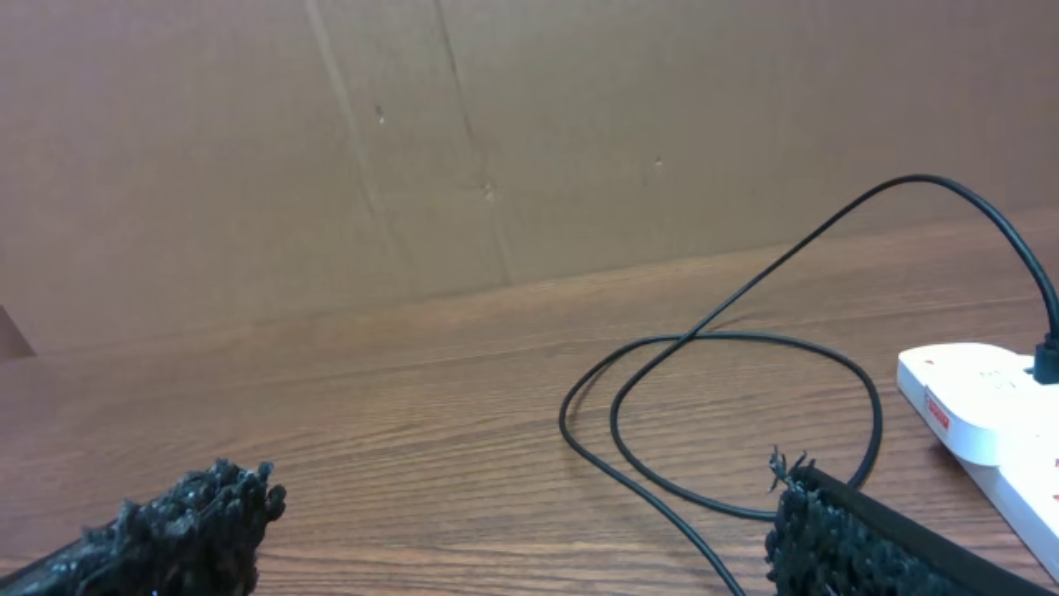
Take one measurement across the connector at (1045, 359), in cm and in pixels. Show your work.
Physical size ~ 2.2 cm
Opposite edges: (1045, 336), (1045, 383)
Size in pixels = 383 - 336 = 47 px
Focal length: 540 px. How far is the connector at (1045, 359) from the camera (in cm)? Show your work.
Depth = focal length * physical size / size in pixels = 540 * 2.2 / 47 = 25.3 cm
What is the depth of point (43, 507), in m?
0.468
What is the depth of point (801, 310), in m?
0.463
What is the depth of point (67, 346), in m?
0.840
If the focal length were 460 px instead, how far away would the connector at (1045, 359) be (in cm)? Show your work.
Depth = focal length * physical size / size in pixels = 460 * 2.2 / 47 = 21.5 cm
